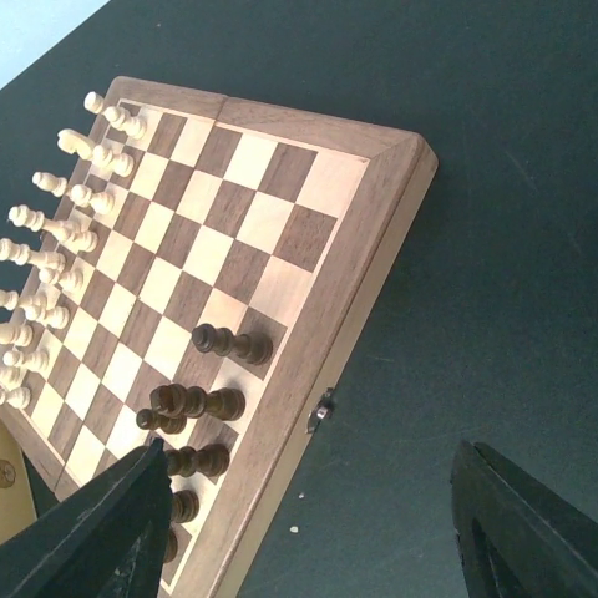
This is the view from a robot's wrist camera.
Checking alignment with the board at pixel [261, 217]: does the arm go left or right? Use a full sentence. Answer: Horizontally, the board at pixel [261, 217] is offset from the gripper to the left.
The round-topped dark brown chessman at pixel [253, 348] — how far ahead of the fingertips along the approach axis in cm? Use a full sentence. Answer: The along-axis distance from the fingertips to the round-topped dark brown chessman at pixel [253, 348] works out to 13.7cm.
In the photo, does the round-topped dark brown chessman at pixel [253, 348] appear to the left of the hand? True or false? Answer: True.
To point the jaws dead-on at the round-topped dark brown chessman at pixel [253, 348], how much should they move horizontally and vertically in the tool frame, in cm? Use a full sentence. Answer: To center the round-topped dark brown chessman at pixel [253, 348] on the tool axis, the gripper moves 2.7cm to the left and 5.6cm down.
